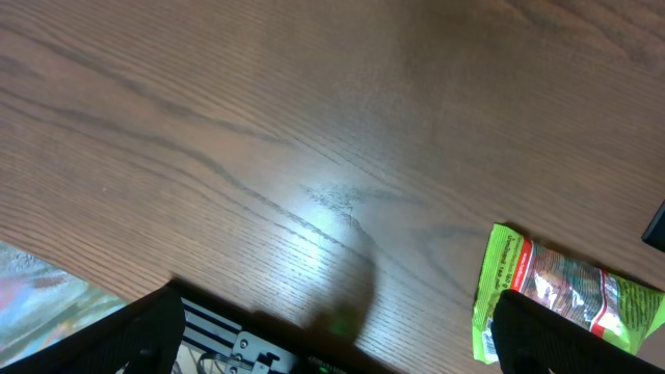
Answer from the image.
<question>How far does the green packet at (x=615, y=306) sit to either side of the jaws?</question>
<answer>244 millimeters to the right, approximately.</answer>
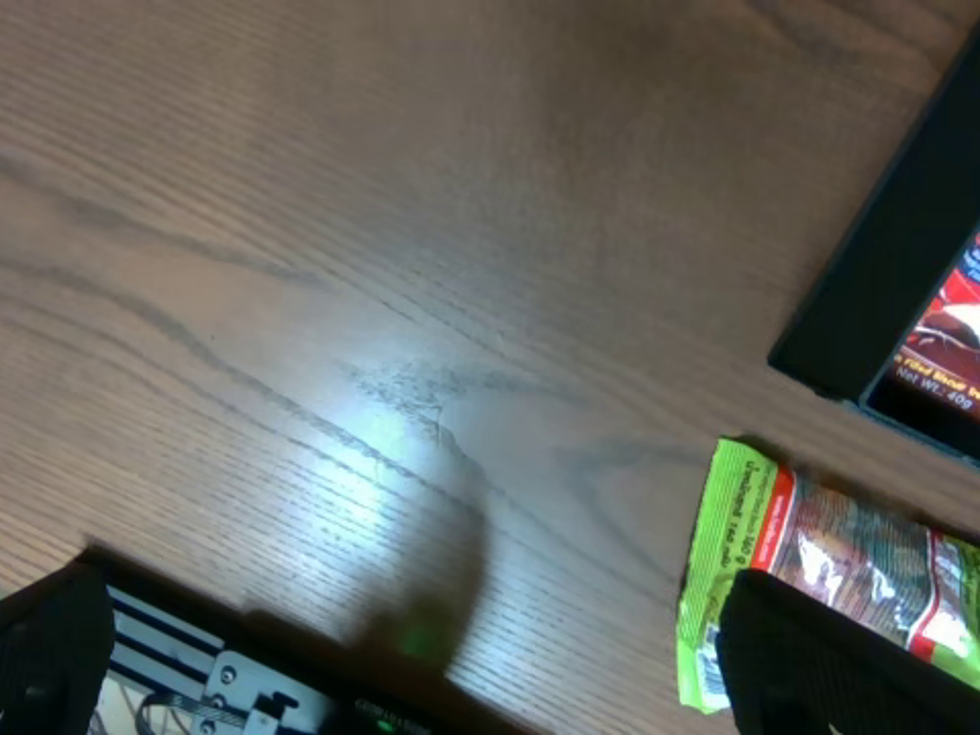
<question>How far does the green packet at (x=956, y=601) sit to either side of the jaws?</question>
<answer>243 millimeters to the right, approximately.</answer>
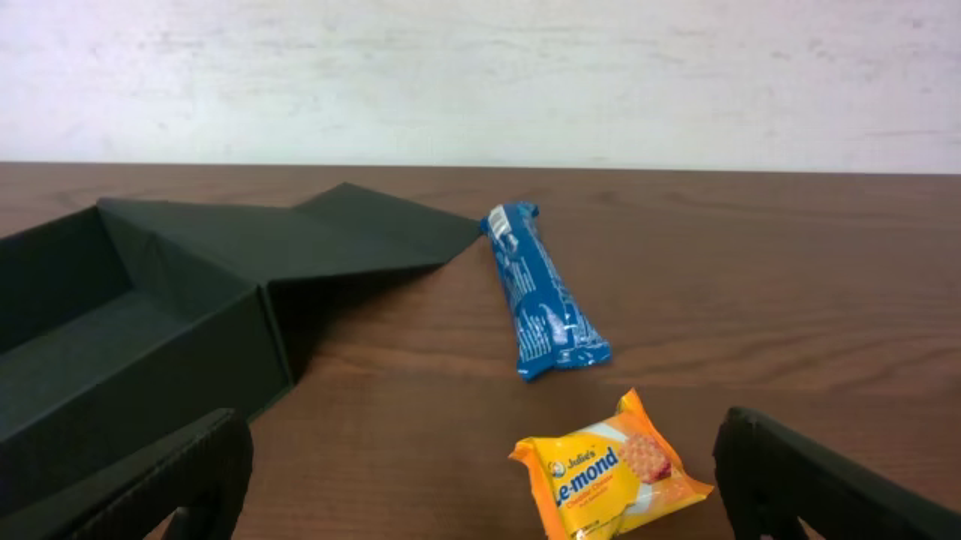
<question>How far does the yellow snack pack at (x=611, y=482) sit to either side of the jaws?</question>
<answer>64 millimeters to the right, approximately.</answer>
